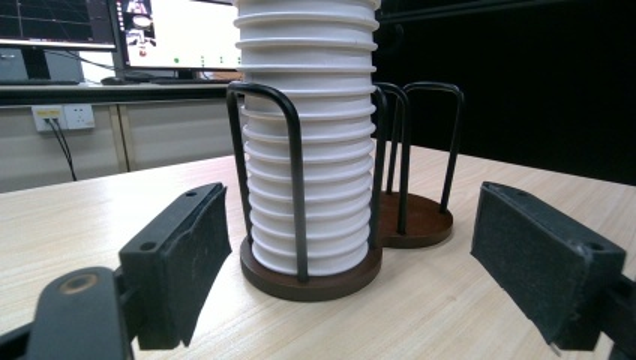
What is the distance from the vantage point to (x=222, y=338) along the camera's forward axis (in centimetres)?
17.7

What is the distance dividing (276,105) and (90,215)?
0.26 m

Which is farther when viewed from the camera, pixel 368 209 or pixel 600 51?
pixel 600 51

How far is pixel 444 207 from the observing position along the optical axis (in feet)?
1.02

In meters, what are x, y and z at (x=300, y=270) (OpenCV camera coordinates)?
(-0.011, 0.056, 0.202)

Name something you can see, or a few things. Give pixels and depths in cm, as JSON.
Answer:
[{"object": "holder", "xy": [416, 221], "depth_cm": 29.6}]

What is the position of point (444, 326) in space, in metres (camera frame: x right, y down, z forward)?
(0.073, 0.084, 0.187)

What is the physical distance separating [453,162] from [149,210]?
0.30 meters

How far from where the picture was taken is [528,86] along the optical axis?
732 millimetres

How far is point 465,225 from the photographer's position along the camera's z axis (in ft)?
1.02

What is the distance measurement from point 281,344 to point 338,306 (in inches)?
1.74

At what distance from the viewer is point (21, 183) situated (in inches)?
45.83

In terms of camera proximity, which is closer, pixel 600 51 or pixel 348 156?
pixel 348 156

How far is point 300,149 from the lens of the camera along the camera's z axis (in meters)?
0.17

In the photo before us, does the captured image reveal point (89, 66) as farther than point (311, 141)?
Yes

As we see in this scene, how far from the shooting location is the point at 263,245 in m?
0.22

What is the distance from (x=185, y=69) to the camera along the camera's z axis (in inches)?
67.58

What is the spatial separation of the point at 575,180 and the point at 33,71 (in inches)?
77.70
